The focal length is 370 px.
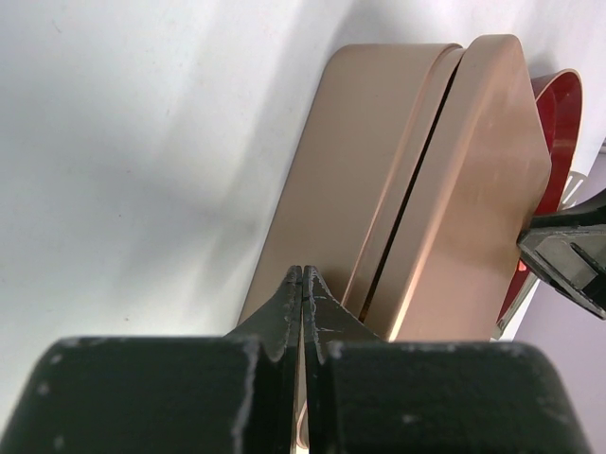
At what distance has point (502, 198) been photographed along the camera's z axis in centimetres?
19.2

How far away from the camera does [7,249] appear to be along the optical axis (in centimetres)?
10.3

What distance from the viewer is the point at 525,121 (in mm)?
179

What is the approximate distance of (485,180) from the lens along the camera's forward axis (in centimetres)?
16.1

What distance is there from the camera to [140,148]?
0.121m

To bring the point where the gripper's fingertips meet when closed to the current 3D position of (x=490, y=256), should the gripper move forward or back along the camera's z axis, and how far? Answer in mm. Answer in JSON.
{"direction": "forward", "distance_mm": 64}

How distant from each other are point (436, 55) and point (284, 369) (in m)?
0.133

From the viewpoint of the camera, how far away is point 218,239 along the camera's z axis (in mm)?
155

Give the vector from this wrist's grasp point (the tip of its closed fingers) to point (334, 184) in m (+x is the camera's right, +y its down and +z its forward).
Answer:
(0.014, -0.036, 0.004)

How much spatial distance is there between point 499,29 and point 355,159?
0.709ft

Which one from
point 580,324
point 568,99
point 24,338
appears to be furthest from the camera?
point 580,324

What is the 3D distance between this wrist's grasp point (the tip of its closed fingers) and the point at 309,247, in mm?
13

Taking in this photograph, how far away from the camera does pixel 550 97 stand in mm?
404

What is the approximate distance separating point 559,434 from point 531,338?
93.4cm

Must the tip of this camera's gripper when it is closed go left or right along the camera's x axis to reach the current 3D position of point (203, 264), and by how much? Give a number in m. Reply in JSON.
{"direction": "left", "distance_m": 0.041}

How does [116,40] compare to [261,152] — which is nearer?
[116,40]

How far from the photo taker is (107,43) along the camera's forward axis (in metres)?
0.104

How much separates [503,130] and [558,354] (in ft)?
2.685

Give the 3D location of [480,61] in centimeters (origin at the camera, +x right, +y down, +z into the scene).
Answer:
(6.3, -6.1, 13.2)

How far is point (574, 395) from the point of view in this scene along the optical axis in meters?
0.739

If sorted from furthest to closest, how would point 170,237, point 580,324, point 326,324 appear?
point 580,324 > point 170,237 > point 326,324

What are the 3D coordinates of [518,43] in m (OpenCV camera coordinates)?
(0.082, -0.072, 0.141)

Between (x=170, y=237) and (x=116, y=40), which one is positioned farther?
(x=170, y=237)

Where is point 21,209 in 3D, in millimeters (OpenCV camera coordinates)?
(-80, -6, 103)

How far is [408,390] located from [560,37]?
18.73 inches

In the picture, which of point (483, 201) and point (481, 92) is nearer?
point (481, 92)

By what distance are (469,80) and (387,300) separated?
84 millimetres
